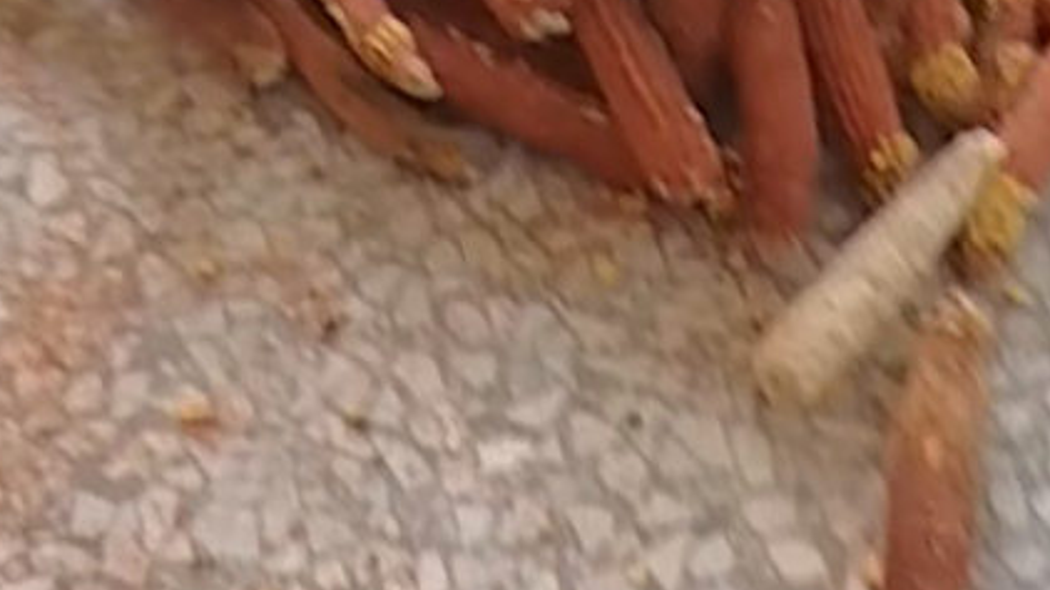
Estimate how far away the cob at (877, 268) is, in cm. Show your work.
Edges: (1001, 142), (764, 396)
True size ≈ 14.1 cm
Apparent size = √((1001 - 764)² + (396 - 142)²) = 347 px
Focal length ≈ 1420 px
Distance from the camera = focal length × true size / apparent size = 1420 × 14.1 / 347 = 57.7 cm
